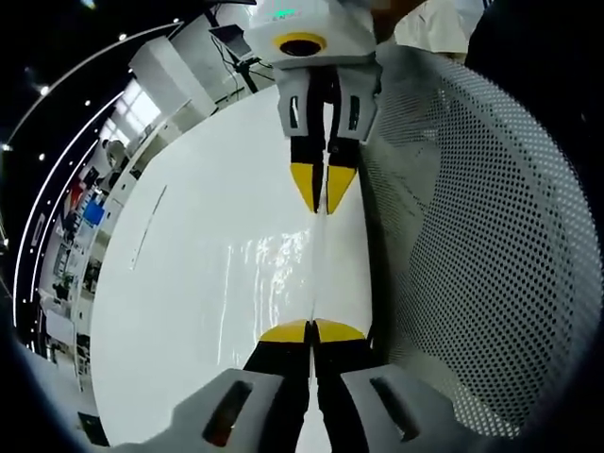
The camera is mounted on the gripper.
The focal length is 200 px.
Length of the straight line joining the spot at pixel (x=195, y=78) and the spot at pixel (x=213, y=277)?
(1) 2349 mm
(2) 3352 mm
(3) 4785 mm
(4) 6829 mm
3
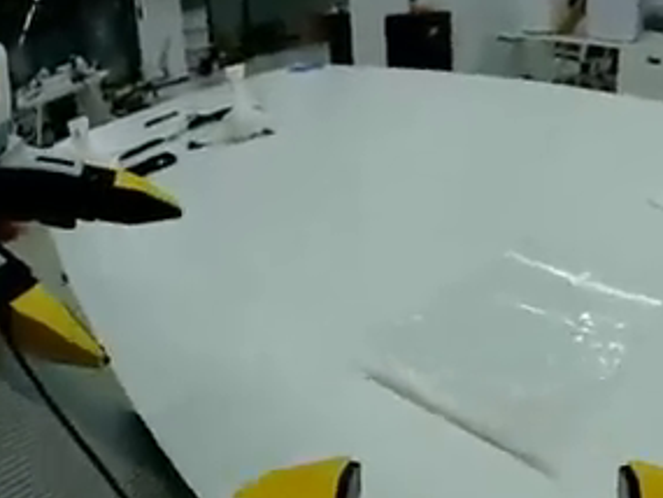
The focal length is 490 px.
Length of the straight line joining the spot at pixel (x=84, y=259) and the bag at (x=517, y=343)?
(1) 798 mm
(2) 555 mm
2
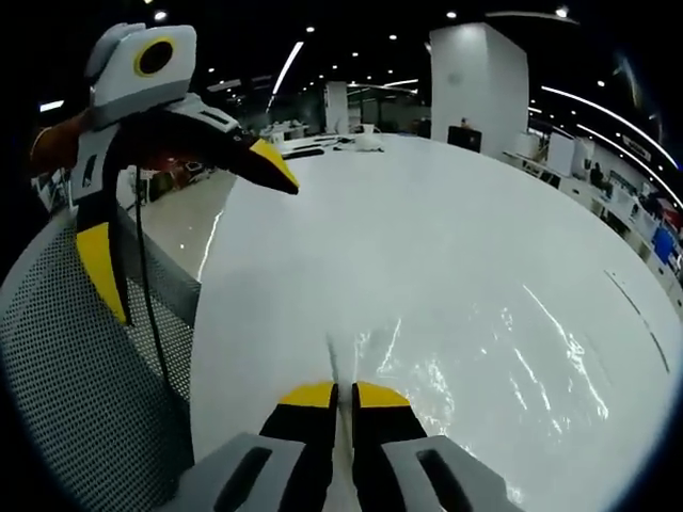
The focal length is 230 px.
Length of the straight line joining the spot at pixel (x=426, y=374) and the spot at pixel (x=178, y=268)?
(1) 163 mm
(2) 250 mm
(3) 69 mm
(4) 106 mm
2
